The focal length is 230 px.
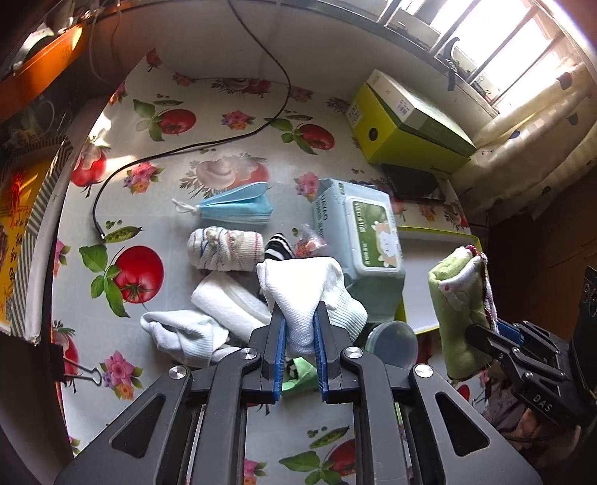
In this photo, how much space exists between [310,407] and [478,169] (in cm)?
62.0

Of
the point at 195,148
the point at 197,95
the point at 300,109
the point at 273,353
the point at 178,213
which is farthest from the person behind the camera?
the point at 300,109

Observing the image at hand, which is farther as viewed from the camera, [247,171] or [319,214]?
[247,171]

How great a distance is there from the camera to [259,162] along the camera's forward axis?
12.39 inches

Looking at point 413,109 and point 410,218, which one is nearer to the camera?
point 413,109

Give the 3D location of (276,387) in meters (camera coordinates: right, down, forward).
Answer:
(-0.007, 0.046, 0.066)

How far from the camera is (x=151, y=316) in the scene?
0.18 metres

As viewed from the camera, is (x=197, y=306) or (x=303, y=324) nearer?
(x=303, y=324)

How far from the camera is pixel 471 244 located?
400 mm

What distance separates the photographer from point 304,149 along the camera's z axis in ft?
1.16

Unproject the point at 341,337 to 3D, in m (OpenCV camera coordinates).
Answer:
(0.019, 0.038, 0.093)

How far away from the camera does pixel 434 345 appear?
0.30 metres

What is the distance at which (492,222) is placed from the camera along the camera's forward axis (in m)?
0.74

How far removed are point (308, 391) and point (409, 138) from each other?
0.41 metres

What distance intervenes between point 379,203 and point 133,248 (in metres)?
0.31

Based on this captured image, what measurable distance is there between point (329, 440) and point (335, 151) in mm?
442

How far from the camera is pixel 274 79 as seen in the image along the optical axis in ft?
1.25

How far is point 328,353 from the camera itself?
0.08 meters

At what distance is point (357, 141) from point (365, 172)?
0.278 feet

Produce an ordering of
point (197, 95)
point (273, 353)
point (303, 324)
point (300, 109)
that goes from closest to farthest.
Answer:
point (273, 353) → point (303, 324) → point (197, 95) → point (300, 109)

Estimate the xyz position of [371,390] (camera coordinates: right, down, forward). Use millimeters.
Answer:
(22, 42, 57)

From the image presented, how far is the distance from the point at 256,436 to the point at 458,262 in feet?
0.87

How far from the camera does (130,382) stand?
17.1cm
